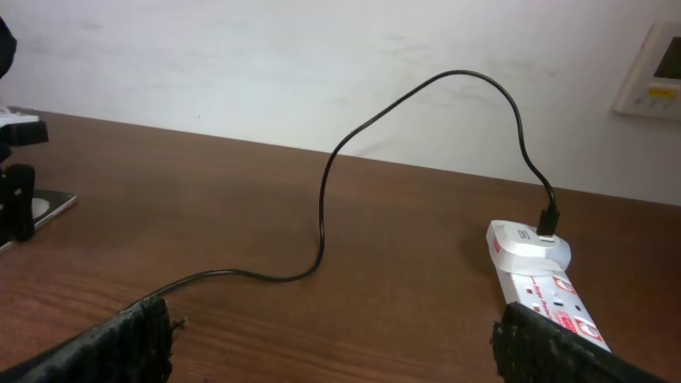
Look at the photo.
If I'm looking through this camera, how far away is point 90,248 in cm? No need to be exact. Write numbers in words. thirty-six centimetres
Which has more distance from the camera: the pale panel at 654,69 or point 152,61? point 152,61
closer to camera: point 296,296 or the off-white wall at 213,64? point 296,296
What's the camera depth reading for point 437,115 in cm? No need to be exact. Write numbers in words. fifty-seven centimetres
